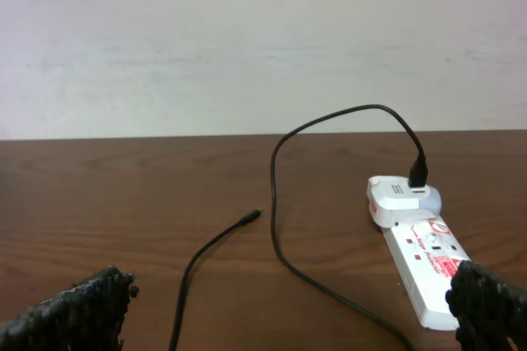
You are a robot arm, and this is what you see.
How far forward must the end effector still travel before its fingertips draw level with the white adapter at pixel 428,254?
17.7 centimeters from the fingertips.
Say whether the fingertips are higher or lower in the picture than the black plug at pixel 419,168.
In the picture, the fingertips appear lower than the black plug at pixel 419,168.
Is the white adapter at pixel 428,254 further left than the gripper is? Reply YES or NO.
NO
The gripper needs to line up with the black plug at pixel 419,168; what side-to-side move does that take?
14.1 centimeters right, approximately.
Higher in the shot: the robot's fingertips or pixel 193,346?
The robot's fingertips are higher in the shot.
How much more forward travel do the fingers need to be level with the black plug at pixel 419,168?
23.8 centimeters ahead.
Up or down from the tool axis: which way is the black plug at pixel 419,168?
Shift down.
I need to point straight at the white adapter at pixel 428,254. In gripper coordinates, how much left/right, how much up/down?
You'd move 13.7 centimeters right and 12.1 centimeters down.
